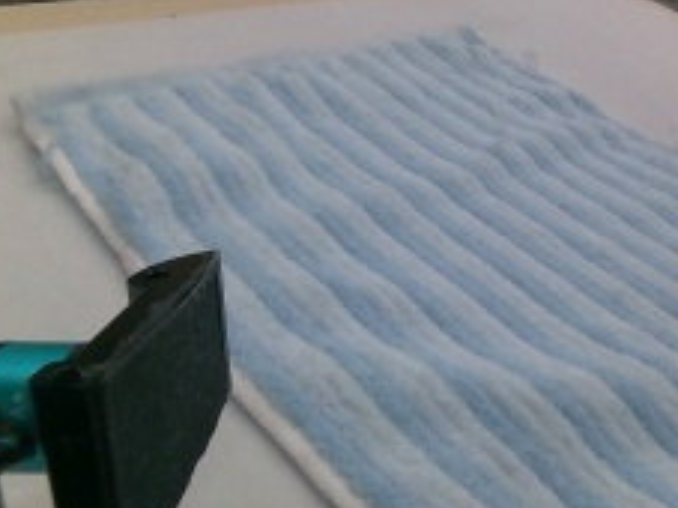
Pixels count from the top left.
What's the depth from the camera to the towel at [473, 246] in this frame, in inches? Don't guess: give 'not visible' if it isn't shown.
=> 9.2
